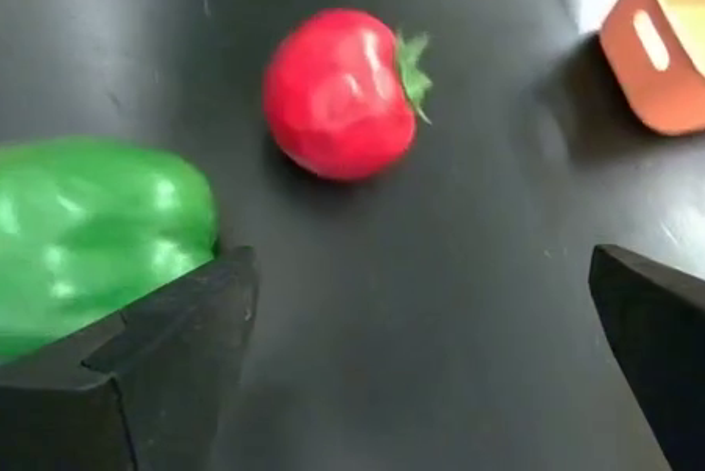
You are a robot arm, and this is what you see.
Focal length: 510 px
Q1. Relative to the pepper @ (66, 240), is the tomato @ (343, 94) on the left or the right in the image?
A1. right

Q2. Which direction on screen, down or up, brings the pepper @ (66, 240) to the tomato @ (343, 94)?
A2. up

